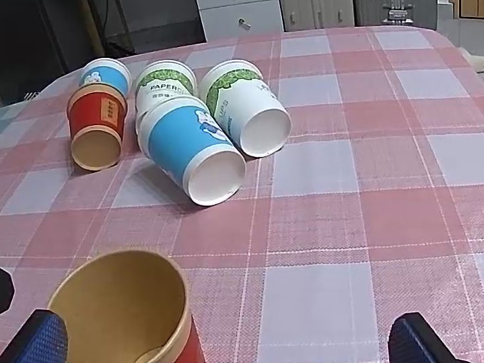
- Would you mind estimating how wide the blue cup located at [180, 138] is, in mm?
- To fit around the blue cup located at [180, 138], the fingers should spread 57mm.
